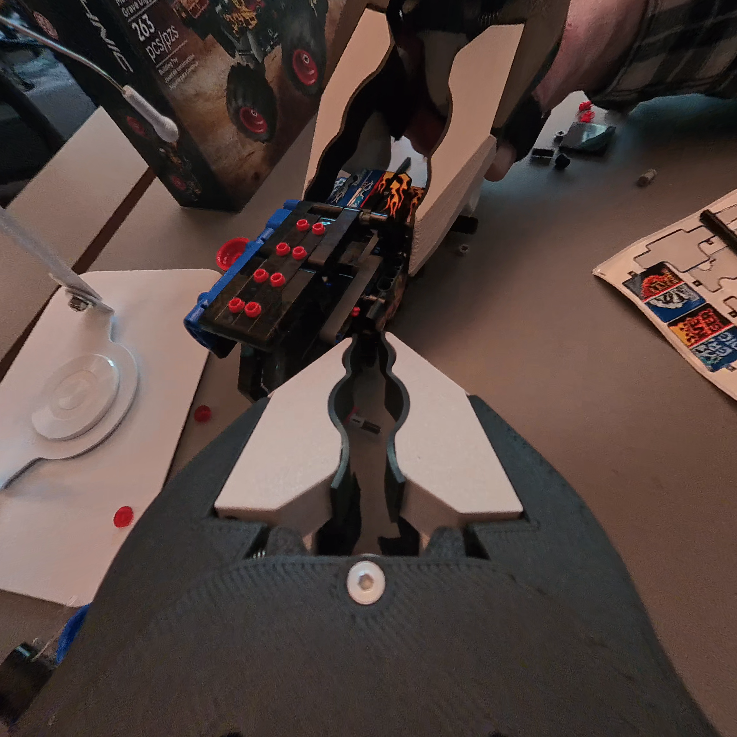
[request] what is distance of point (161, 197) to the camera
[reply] The camera is 30.6 centimetres from point (161, 197).
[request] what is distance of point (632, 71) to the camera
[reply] The camera is 19.1 centimetres from point (632, 71).
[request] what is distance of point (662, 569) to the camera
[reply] The camera is 13.5 centimetres from point (662, 569).
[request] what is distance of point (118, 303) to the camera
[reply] The camera is 25.2 centimetres from point (118, 303).
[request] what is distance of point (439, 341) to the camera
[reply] The camera is 19.7 centimetres from point (439, 341).
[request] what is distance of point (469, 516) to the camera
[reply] The camera is 6.3 centimetres from point (469, 516).
